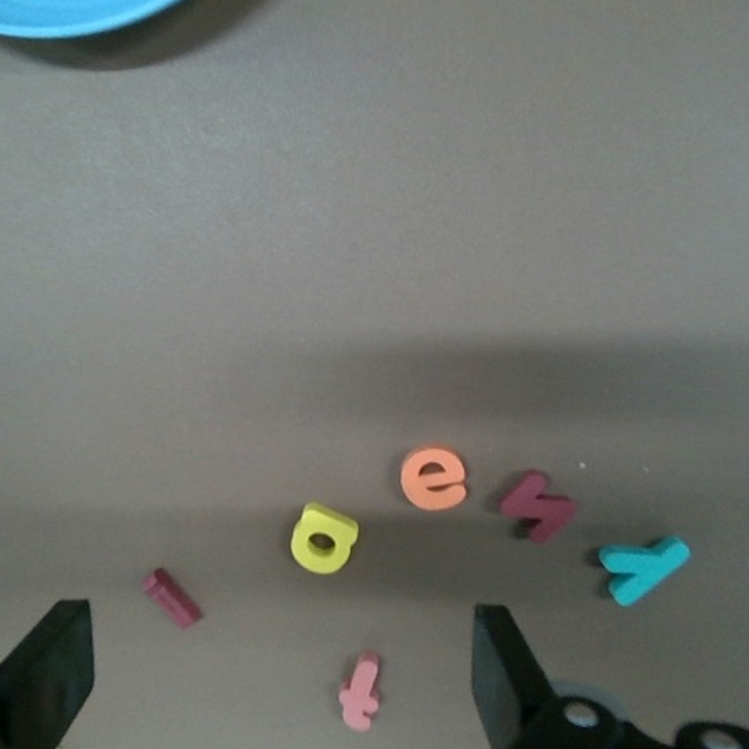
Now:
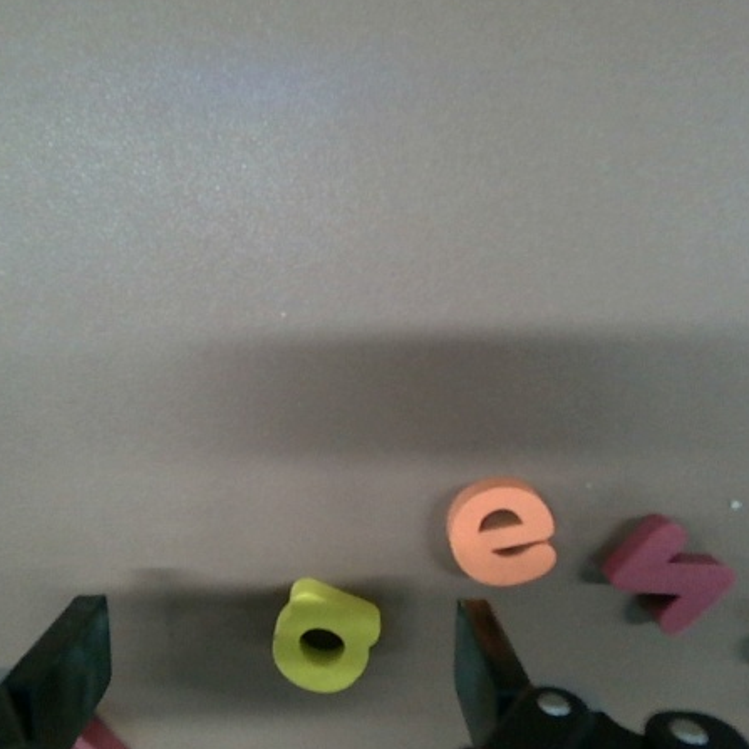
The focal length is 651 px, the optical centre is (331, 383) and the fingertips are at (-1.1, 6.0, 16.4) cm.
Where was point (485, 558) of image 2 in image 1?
[422, 492]
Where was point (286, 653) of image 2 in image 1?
[299, 548]
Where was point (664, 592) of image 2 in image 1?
[534, 517]
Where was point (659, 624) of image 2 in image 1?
[531, 538]
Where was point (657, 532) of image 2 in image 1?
[530, 480]
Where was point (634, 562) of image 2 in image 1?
[515, 498]
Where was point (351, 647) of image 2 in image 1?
[339, 545]
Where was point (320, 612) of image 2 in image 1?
[321, 523]
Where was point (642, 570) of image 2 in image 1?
[521, 503]
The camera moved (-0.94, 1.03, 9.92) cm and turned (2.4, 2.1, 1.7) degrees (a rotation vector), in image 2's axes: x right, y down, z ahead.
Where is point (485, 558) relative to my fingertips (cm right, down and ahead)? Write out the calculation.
Match in image 1: (422, 492)
Lens distortion: small
With the camera's turn undone = (422, 492) rotated by (-2.4, -2.1, -1.7) degrees = (402, 517)
Shift in x = 402 - 485 = -83 px
Pixels from centre = 402 - 331 = 71 px
Depth = (focal length × move right - pixels from centre × move ahead) / shift = (651 × (-0.94) - 71 × 9.92) / (-83) = (-611.94 - 704.32) / (-83) = -1316.26 / (-83) = 15.9 cm
Right of the camera = (x - centre x) × depth / focal length = (485 - 331) × 15.9 / 651 = 3.8 cm
Down from the camera = (y - centre y) × depth / focal length = (558 - 383) × 15.9 / 651 = 4.3 cm
Offset = (right, down, depth) - fingertips = (3.8, 4.3, 15.9) - (-1.1, 6.0, 16.4) = (4.9, -1.7, -0.5) cm
Is that point where the fingertips would close? maybe
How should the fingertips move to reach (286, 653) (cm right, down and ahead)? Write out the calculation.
Match in image 1: (299, 548)
Lens distortion: small
With the camera's turn undone = (299, 548) rotated by (-2.4, -2.1, -1.7) degrees = (280, 579)
Shift in y = 579 - 653 = -74 px
Pixels from centre = 579 - 383 = 196 px
Depth = (focal length × move down - pixels from centre × move ahead) / shift = (651 × 1.03 - 196 × 9.92) / (-74) = (670.53 - 1944.32) / (-74) = -1273.79 / (-74) = 17.2 cm
Right of the camera = (x - centre x) × depth / focal length = (286 - 331) × 17.2 / 651 = -1.2 cm
Down from the camera = (y - centre y) × depth / focal length = (653 - 383) × 17.2 / 651 = 7.1 cm
Offset = (right, down, depth) - fingertips = (-1.2, 7.1, 17.2) - (-1.1, 6.0, 16.4) = (-0.1, 1.1, 0.8) cm
Is that point where the fingertips would close? maybe
